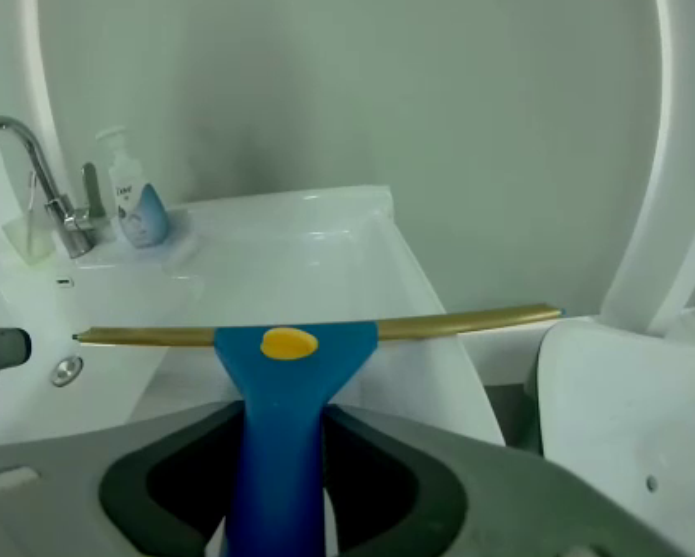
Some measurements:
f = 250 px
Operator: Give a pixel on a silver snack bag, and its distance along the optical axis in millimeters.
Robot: not in this picture
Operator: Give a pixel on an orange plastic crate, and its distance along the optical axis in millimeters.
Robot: not in this picture
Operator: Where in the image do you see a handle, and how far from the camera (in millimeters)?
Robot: (269,495), 63 millimeters
